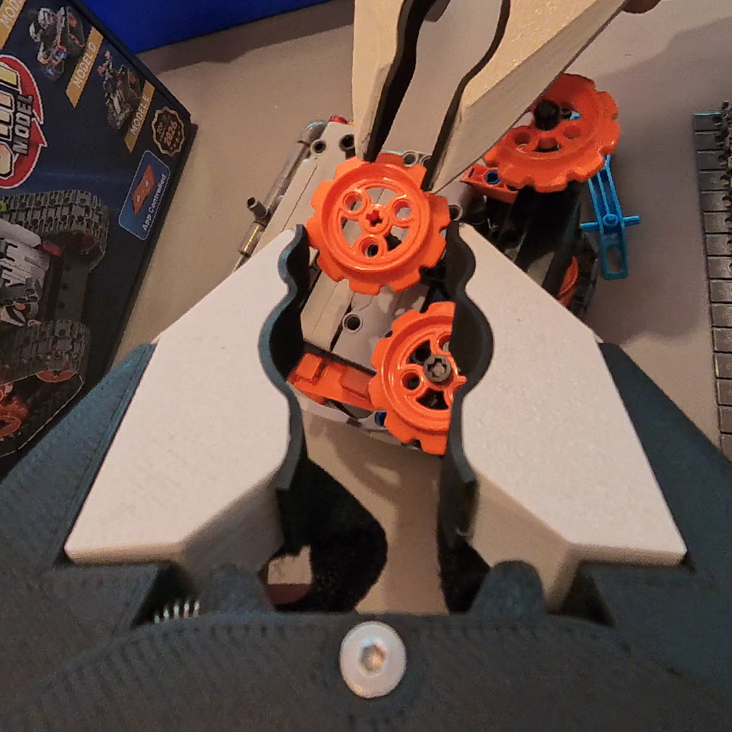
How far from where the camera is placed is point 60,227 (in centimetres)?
28.3

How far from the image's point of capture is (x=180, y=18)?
1.192ft

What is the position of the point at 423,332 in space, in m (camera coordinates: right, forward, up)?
(0.016, 0.150, 0.011)

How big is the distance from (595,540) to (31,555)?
0.214 feet

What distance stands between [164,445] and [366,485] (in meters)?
0.21

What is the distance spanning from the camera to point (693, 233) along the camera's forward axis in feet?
0.85

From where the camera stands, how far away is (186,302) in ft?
1.09

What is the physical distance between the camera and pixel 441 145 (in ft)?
0.42

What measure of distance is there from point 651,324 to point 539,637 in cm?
24.2

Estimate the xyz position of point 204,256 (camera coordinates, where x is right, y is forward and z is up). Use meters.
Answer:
(-0.102, 0.336, 0.073)

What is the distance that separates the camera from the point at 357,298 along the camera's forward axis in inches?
6.87

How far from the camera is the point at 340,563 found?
0.23 meters

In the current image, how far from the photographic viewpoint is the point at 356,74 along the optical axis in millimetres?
127

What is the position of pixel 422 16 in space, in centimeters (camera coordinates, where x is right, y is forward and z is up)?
(1.4, 12.3, 8.9)

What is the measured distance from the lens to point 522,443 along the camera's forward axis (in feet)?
0.25
